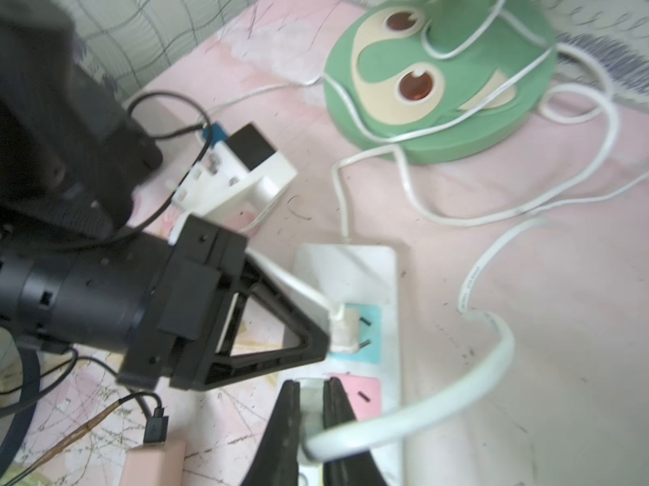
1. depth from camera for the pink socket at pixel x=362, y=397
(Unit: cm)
Estimated at 17.0 cm.
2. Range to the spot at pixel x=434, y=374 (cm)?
That's 19.7 cm.
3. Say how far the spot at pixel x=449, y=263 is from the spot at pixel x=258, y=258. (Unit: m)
They're about 0.156 m apart.
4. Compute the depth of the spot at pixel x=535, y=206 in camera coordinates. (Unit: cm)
It's roughly 23.5 cm from the lens.
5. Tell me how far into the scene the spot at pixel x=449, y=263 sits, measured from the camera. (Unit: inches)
About 8.9 in from the camera.
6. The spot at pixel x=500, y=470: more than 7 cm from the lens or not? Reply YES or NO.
YES
